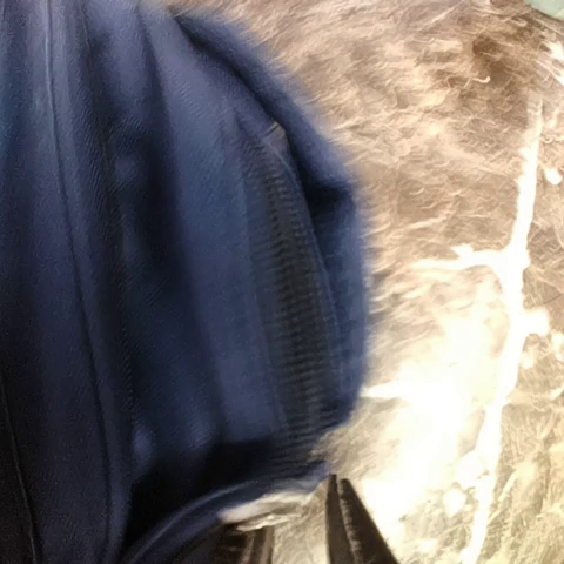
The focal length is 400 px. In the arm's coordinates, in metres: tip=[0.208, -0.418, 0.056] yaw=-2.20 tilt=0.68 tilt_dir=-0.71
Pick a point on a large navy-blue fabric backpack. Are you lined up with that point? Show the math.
Large navy-blue fabric backpack: at (145, 311)
Going straight down, the gripper lands at: (293, 472)
Gap right in the image ≈ -0.048 m
Gap up in the image ≈ 0.052 m
Image right, in the arm's axes = (cos(yaw), sin(yaw)) = (cos(-2.20), sin(-2.20)) = (-0.589, -0.808)
Image up, in the arm's axes = (-sin(yaw), cos(yaw)) = (0.808, -0.589)
Move = gap right × image right + gap up × image up = -0.048 × (-0.589, -0.808) + 0.052 × (0.808, -0.589) = (0.070, 0.008) m
New position = tip + move = (0.208, -0.418) + (0.070, 0.008) = (0.278, -0.410) m
Length of the move = √(0.070² + 0.008²) = 0.070 m
Lined up (within 0.02 m)? 0.070 ≥ 0.02, so no
